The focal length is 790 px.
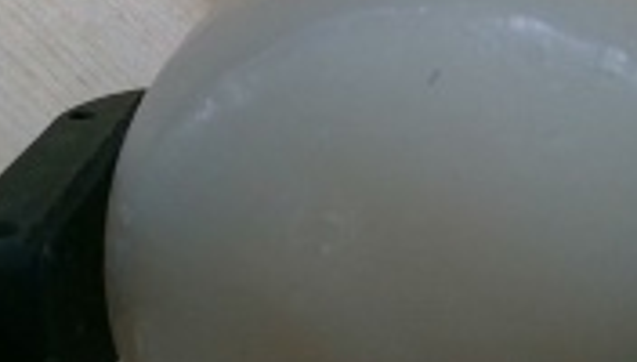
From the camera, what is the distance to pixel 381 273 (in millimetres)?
73

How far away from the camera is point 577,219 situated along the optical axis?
7.0cm

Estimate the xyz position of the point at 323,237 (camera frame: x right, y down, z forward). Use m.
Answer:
(0.001, 0.005, 0.072)

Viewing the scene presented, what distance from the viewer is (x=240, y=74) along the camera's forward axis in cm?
6.8

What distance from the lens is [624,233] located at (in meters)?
0.07

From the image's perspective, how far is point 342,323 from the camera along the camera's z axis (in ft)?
0.25

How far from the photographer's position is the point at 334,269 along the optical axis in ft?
0.24

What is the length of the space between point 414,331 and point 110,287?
3.0 centimetres

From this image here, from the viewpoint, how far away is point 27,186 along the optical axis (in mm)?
76

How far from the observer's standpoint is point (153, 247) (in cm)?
7.5

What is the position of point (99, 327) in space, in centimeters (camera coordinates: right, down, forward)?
(-2.2, 1.4, 8.1)

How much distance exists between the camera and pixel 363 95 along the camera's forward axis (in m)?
0.07

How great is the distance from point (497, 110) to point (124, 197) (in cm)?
3.6

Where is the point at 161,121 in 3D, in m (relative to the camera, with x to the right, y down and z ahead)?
(-0.014, -0.006, 0.073)

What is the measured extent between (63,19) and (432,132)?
9.1 centimetres

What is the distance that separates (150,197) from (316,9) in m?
0.02

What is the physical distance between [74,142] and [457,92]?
4.1cm
